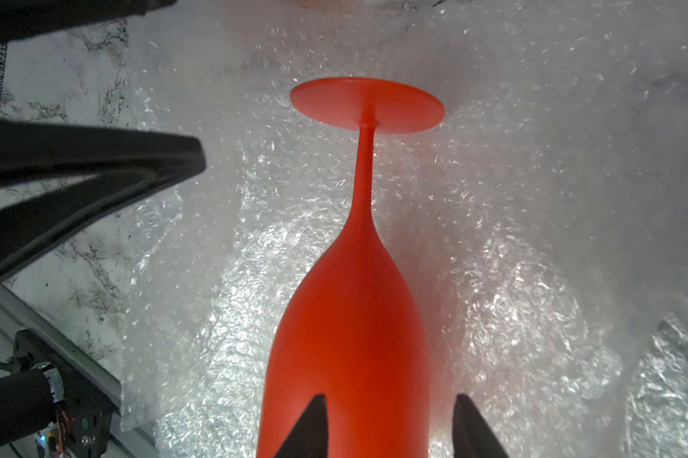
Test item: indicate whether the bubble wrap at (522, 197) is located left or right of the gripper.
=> To bring the tool in line with the bubble wrap at (522, 197), nudge it right.
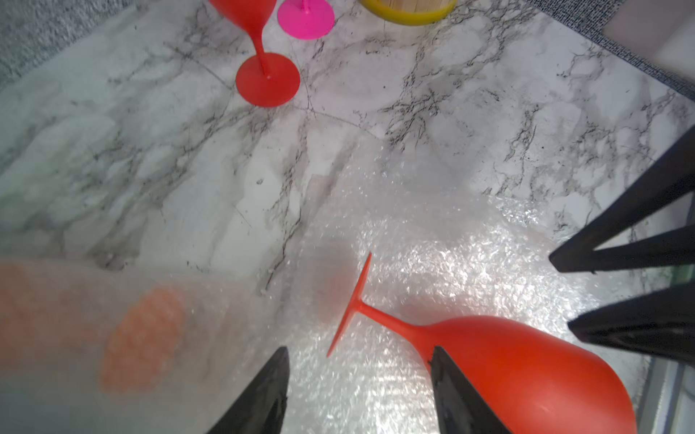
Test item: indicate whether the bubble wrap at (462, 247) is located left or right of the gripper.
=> To bring the tool in line with the bubble wrap at (462, 247), nudge it right.
